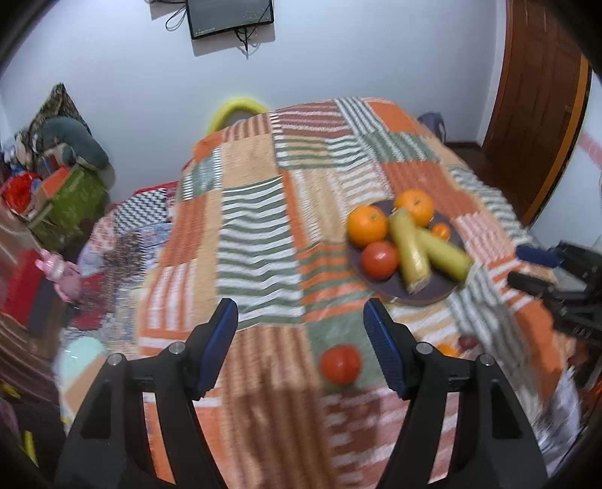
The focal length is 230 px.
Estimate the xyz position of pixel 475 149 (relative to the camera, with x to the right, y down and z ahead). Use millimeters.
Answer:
(1693, -909, 1659)

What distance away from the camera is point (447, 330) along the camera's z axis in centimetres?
23.6

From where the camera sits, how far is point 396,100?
4.010 feet

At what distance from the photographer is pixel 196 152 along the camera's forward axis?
1.703 ft

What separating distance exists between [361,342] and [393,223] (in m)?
0.161

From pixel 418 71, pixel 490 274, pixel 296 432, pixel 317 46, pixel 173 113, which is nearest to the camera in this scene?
pixel 296 432

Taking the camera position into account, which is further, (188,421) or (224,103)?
(224,103)

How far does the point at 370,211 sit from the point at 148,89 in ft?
4.159

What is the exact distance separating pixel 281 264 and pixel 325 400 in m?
0.198

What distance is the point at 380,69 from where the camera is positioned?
103.9cm

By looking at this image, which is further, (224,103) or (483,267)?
(224,103)

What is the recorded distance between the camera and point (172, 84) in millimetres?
840

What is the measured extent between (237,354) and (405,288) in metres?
0.229

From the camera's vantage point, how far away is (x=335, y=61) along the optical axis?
3.200ft

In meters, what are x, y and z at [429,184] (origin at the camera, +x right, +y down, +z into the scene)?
(0.266, -0.121, 0.419)

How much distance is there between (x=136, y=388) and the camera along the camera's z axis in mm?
54

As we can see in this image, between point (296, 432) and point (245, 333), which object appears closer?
point (296, 432)

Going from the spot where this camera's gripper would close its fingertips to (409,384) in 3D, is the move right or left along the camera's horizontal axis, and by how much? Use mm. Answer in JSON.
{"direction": "right", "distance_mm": 36}

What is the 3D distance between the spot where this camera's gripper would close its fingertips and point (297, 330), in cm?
16.2

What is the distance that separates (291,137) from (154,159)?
1.107m

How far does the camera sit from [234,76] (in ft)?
3.037

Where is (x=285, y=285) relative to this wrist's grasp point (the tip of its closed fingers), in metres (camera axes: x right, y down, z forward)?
(-0.023, 0.024, 0.182)

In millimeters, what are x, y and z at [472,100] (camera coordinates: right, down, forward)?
(1435, -1200, 1271)

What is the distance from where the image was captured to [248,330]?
265mm

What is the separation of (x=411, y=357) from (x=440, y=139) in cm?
160.3

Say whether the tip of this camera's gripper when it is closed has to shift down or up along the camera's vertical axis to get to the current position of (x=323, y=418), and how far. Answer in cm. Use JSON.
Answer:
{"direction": "down", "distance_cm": 14.3}

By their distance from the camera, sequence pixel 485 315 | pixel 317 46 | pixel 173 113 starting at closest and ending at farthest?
pixel 485 315 → pixel 317 46 → pixel 173 113
